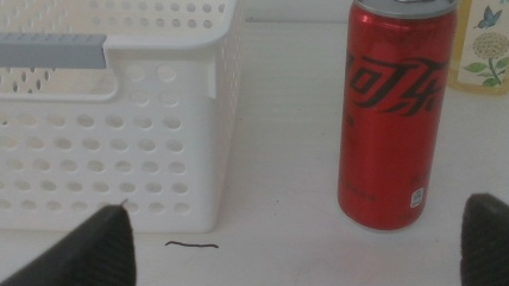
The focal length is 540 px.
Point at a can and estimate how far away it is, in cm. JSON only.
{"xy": [394, 107], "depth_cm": 28.6}
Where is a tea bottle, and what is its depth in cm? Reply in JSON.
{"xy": [504, 0], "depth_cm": 43.1}
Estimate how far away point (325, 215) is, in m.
0.354
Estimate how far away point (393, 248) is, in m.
0.330
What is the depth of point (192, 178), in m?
0.303
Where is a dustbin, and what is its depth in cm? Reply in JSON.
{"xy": [56, 143], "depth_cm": 28.4}
